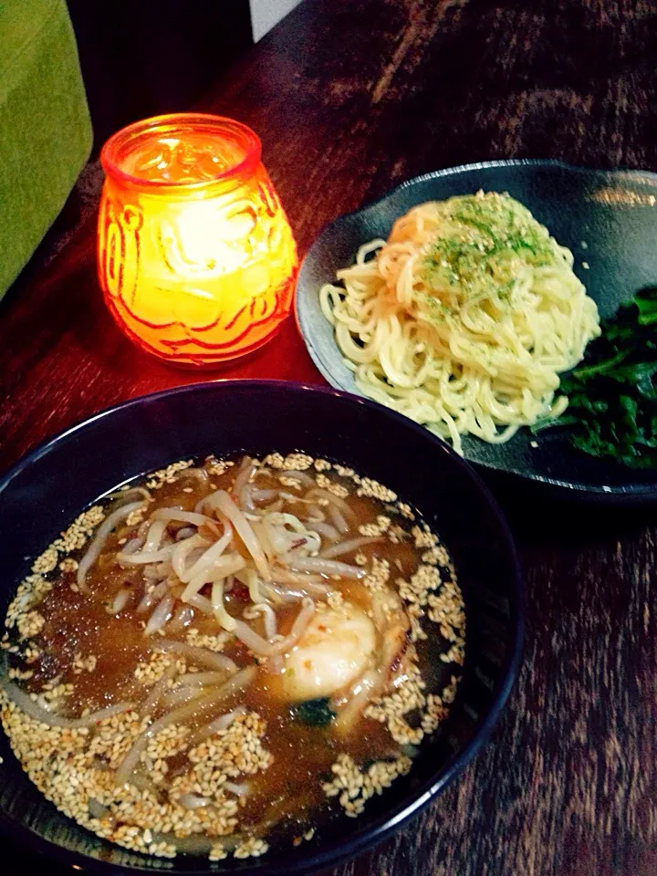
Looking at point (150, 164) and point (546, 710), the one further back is point (150, 164).
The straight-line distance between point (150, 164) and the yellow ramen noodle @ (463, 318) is sixteen centimetres.
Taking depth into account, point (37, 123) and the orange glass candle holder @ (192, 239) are twenty-three centimetres apart.
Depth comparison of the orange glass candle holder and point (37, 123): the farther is point (37, 123).
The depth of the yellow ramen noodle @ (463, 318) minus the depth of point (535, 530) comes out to seven centimetres.
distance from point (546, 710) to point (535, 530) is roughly eight centimetres
